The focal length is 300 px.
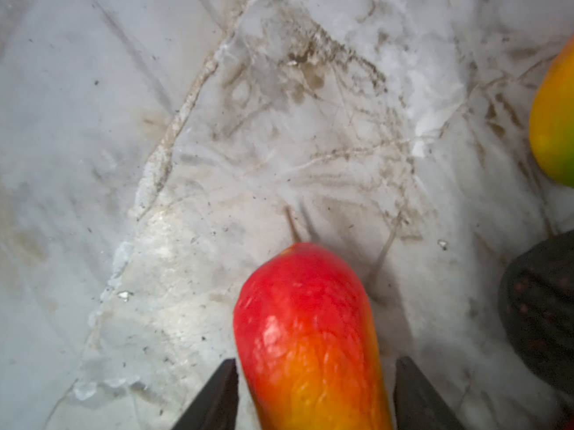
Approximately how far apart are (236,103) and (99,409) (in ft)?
0.404

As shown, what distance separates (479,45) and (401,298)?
4.04 inches

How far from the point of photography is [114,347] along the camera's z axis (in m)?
0.124

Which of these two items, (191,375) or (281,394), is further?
(191,375)

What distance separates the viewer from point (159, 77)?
0.128 m

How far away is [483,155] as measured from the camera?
111mm

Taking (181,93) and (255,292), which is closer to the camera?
(255,292)

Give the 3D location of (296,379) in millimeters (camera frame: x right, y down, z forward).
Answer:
(3, 41, 80)

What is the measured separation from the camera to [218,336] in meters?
0.120

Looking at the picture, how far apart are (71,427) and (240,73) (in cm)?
14.4

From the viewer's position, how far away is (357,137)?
11.7cm

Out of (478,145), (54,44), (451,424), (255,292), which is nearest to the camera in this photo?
(451,424)

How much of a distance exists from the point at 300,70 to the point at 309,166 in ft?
0.125

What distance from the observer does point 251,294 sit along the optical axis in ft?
0.301

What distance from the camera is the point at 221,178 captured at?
4.82 inches

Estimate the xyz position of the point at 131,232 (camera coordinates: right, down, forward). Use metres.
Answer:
(-0.061, 0.006, 0.126)

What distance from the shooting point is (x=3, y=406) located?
0.128 metres

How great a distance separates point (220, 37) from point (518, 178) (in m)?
0.134

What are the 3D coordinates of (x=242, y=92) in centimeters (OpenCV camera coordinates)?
(-1.8, -4.7, 12.3)

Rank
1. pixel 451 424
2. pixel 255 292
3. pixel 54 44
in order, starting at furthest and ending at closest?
pixel 54 44 > pixel 255 292 > pixel 451 424

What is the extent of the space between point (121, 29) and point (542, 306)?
180 millimetres

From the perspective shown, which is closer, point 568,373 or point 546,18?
point 568,373

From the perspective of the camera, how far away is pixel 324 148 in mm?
118
